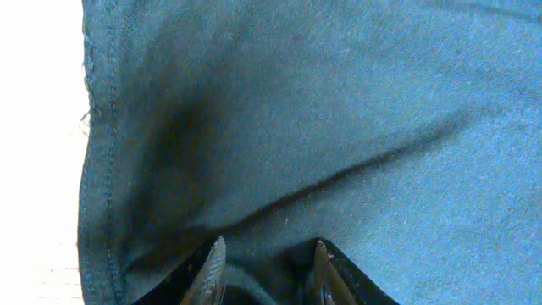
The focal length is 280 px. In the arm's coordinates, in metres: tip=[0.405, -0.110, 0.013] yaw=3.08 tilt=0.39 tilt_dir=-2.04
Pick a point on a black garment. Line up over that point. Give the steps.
Black garment: pixel (303, 119)
Where the gripper would land: (265, 240)
Offset right in the image ≈ 0.014 m
Offset up in the image ≈ 0.046 m
Image right, in the arm's axes = (cos(yaw), sin(yaw)) = (cos(3.08), sin(3.08)) = (-0.998, 0.062)
Image up, in the arm's axes = (-sin(yaw), cos(yaw)) = (-0.062, -0.998)
Move = offset right × image right + offset up × image up = 0.014 × (-0.998, 0.062) + 0.046 × (-0.062, -0.998) = (-0.017, -0.045) m
Target = tip + move = (0.405, -0.110) + (-0.017, -0.045) = (0.388, -0.155) m
Length of the move = √((-0.017)² + (-0.045)²) = 0.048 m
Lined up already (within 0.02 m)? 0.048 ≥ 0.02, so no
